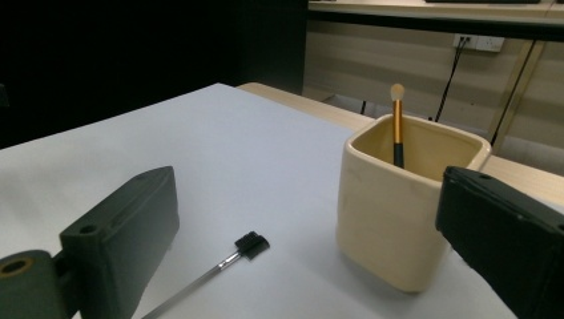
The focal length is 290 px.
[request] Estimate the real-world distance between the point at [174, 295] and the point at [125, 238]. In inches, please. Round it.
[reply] 8
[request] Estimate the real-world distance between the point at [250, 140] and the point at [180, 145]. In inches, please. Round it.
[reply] 4
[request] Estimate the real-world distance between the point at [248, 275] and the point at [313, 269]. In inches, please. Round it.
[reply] 2
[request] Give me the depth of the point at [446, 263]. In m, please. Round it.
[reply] 0.25
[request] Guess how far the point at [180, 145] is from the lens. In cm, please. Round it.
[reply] 44
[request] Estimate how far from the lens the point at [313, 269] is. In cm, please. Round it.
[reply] 25
